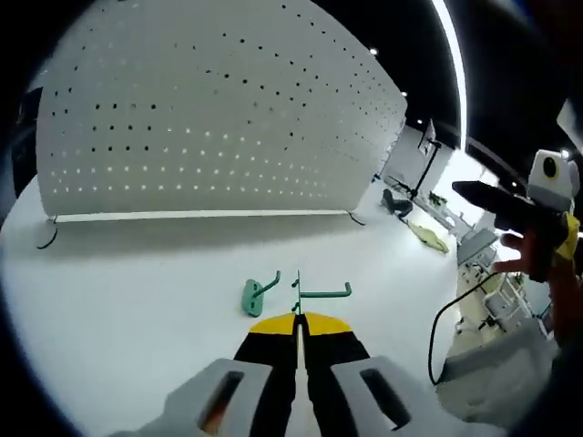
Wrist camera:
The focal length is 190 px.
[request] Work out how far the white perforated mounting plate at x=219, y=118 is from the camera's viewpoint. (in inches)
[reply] 7.9 in.
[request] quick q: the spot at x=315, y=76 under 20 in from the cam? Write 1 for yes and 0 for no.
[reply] 1
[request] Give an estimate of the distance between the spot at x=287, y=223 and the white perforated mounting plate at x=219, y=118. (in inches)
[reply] 8.8 in.
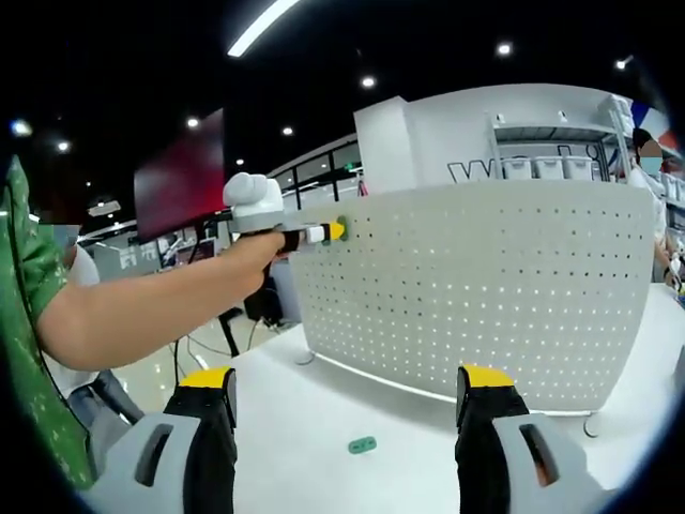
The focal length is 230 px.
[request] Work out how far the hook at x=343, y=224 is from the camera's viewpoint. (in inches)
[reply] 15.4 in.
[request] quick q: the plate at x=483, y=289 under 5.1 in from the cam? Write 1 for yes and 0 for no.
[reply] 0
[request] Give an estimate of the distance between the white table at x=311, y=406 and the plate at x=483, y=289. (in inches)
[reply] 14.7 in.
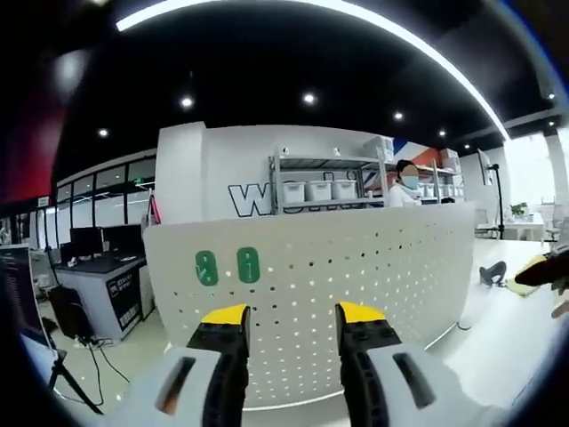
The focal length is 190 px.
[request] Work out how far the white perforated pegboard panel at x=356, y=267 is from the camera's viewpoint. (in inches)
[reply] 9.7 in.
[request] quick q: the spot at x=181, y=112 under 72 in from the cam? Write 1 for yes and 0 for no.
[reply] 0
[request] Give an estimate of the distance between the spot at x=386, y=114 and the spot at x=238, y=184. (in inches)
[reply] 114.8 in.
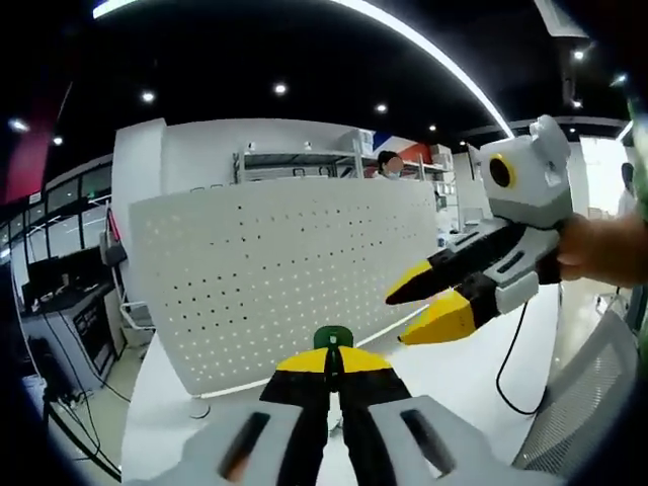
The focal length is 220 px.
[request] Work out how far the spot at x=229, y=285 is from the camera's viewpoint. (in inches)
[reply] 12.3 in.
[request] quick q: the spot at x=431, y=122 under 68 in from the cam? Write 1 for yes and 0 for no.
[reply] 0
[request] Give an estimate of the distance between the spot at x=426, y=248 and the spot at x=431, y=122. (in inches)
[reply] 177.1 in.
